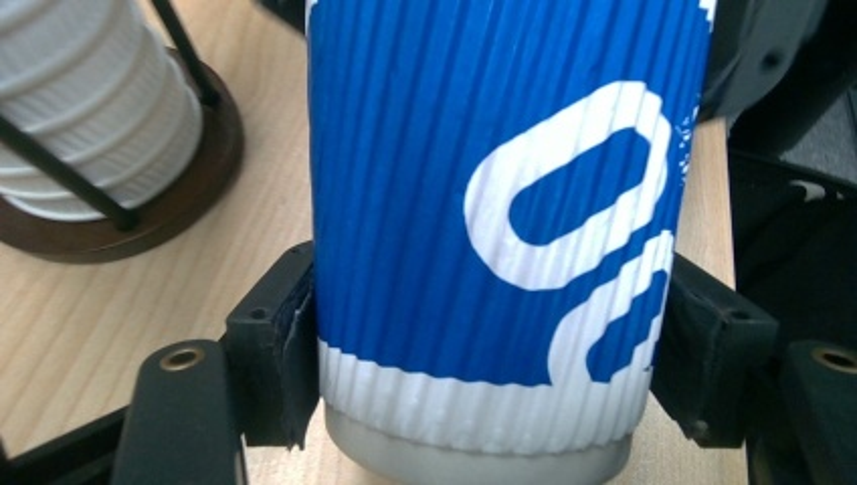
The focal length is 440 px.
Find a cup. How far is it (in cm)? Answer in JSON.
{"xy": [504, 110], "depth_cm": 4.8}
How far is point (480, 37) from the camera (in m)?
0.046
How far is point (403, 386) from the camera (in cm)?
5.8
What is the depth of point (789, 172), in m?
0.344
